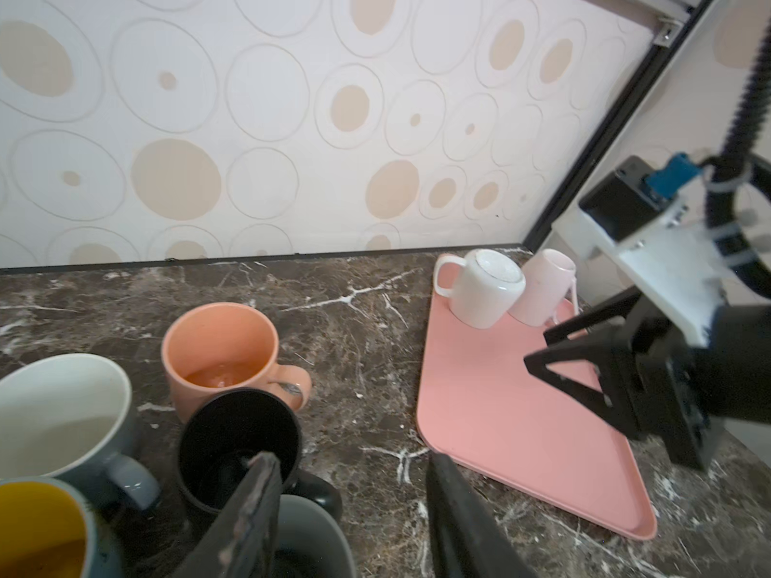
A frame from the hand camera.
Q1. What left-right shift would put the TCP in line with the upright grey mug at (304, 540) (cm)?
A1. left by 3.1 cm

Q2. What's the remaining forward stroke to the upright grey mug at (304, 540) (cm)?
A2. approximately 6.4 cm

